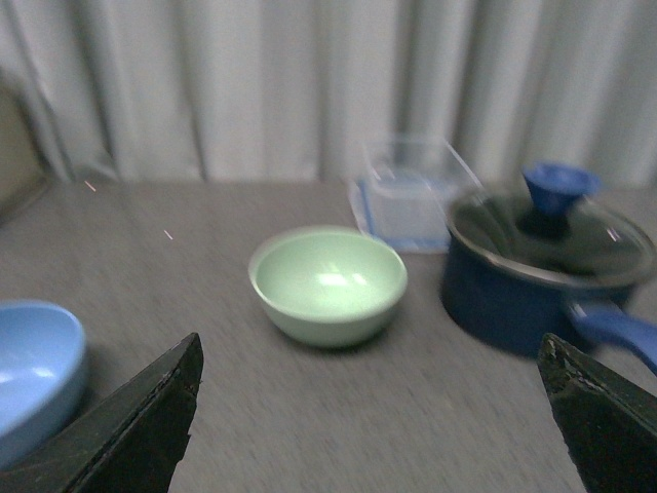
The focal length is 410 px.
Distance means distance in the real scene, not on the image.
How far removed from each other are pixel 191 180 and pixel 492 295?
0.49m

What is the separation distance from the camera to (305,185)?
647mm

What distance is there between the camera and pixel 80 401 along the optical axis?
339mm

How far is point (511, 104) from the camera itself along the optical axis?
2.207ft

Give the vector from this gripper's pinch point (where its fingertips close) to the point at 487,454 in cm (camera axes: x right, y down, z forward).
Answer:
(10.8, 12.7, 19.7)

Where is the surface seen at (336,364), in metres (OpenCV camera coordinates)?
(0.006, 0.099, 0.362)

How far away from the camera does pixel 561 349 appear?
9.2 cm

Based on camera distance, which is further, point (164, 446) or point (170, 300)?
point (170, 300)

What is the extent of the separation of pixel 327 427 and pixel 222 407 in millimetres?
86

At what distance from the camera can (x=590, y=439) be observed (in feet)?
0.27

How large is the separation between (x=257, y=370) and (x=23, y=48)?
577mm

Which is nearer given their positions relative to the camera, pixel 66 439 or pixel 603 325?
pixel 66 439

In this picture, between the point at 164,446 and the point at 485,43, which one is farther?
the point at 485,43

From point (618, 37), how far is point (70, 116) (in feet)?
2.77

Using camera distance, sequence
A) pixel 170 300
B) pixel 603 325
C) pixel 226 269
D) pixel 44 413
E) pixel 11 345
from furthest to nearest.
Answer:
pixel 226 269 > pixel 170 300 > pixel 11 345 > pixel 603 325 > pixel 44 413

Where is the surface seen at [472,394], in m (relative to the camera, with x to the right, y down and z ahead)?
(0.120, 0.120, 0.340)

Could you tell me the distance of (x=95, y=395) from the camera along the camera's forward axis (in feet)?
1.10

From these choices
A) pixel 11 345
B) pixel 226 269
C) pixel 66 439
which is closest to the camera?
pixel 66 439

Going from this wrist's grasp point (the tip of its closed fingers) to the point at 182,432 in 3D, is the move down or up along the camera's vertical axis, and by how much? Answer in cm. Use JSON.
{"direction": "down", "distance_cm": 1.7}

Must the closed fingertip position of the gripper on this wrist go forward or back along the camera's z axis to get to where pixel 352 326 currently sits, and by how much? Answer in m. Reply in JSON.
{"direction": "forward", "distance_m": 0.245}

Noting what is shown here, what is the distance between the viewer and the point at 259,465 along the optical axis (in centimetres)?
28.8

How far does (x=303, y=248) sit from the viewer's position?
1.459 ft

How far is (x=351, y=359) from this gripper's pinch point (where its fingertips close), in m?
0.28

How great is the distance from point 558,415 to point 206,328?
1.169 ft

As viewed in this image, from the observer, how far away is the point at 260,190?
2.086 ft

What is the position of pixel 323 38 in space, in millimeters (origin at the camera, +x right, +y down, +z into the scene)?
(-8, -314, 599)

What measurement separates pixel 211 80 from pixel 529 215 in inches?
18.95
